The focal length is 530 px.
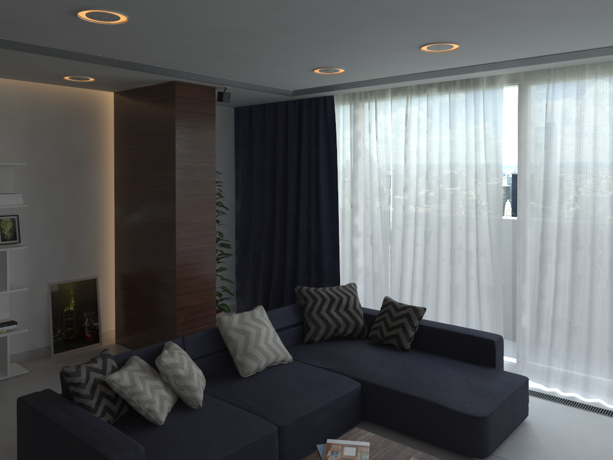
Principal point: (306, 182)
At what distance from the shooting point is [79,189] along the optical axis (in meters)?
5.22

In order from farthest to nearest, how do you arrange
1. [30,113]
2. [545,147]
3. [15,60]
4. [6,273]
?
[30,113] > [6,273] > [545,147] > [15,60]

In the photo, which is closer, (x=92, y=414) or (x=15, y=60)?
(x=92, y=414)

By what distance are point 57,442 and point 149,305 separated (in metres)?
2.40

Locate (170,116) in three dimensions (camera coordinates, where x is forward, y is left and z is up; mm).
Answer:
(4728, 1218, 592)

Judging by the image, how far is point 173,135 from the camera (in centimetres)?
470

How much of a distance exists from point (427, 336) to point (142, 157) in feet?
9.93

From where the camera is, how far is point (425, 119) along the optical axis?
5.01 metres

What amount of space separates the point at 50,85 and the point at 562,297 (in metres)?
4.87

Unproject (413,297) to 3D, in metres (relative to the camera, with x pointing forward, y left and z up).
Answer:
(5.07, -1.03, -1.10)

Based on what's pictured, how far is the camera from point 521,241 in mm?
4479

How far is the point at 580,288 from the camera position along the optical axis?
13.4ft

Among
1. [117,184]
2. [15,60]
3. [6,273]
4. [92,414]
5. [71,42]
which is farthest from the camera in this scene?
[117,184]

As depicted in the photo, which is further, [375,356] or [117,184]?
[117,184]

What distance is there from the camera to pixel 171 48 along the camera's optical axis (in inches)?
137

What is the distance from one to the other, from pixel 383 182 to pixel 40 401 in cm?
350

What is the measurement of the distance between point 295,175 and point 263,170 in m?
0.55

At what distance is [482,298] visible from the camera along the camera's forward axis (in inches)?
181

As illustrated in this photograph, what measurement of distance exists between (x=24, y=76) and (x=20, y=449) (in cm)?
296

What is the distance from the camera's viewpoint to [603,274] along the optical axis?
4000 mm

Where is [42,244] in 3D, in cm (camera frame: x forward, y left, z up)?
(496, 247, -58)

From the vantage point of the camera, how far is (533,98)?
4276 mm

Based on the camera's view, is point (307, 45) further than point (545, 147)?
No
